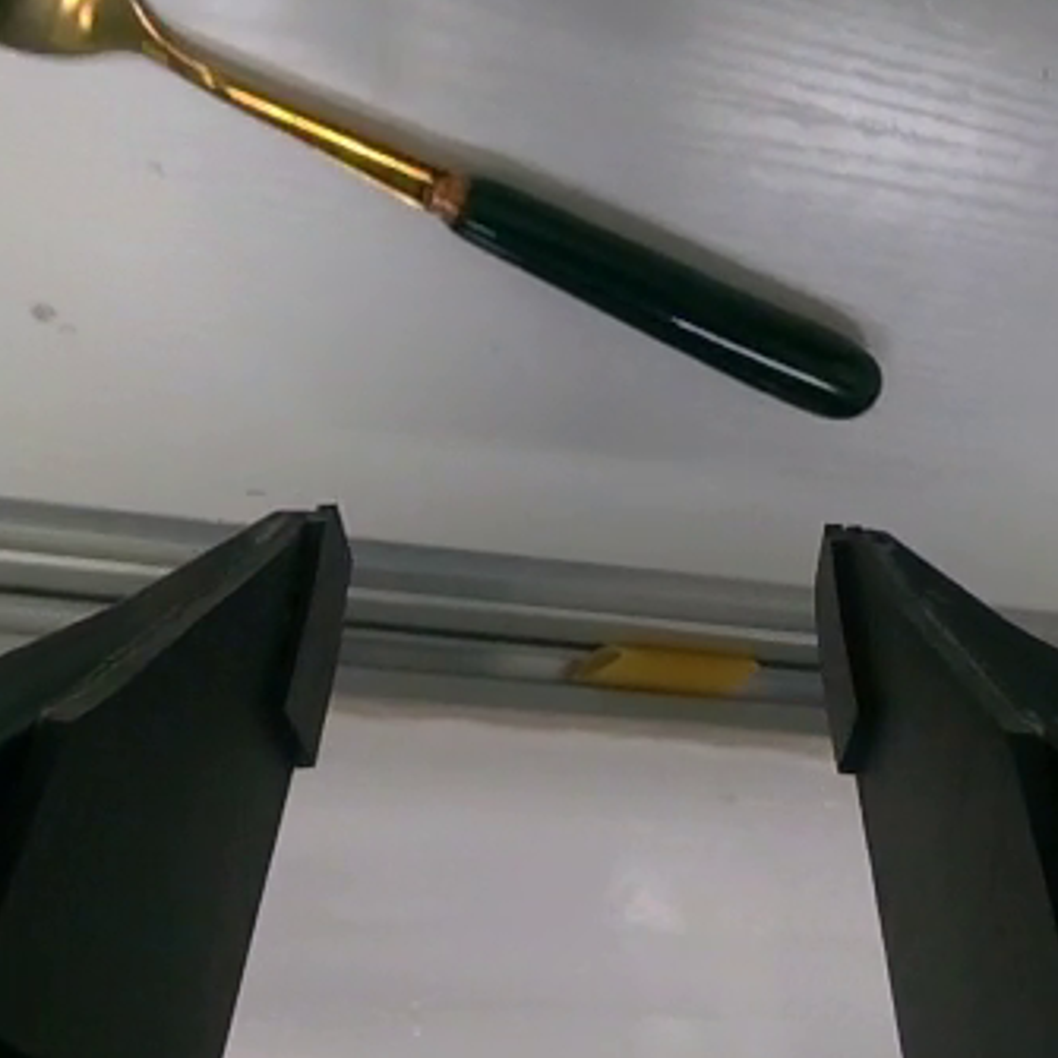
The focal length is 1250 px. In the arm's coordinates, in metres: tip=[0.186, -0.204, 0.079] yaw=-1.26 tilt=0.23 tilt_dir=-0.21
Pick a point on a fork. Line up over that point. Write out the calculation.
Fork: pixel (655, 301)
Where the gripper would land: (542, 263)
Offset right in the picture ~ 0.018 m
Offset up in the picture ~ -0.009 m
Picture right, in the arm's axes = (cos(yaw), sin(yaw)) = (cos(-1.26), sin(-1.26)) = (0.306, -0.952)
Picture up, in the arm's axes = (-sin(yaw), cos(yaw)) = (0.952, 0.306)
Move = offset right * picture right + offset up * picture up = 0.018 * (0.306, -0.952) + (-0.009) * (0.952, 0.306) = (-0.003, -0.020) m
Target = tip + move = (0.186, -0.204) + (-0.003, -0.020) = (0.183, -0.224) m
Distance to move = sqrt((-0.003)**2 + (-0.020)**2) = 0.02022 m
Already lined up (within 0.02 m)? 0.02022 >= 0.02, so no
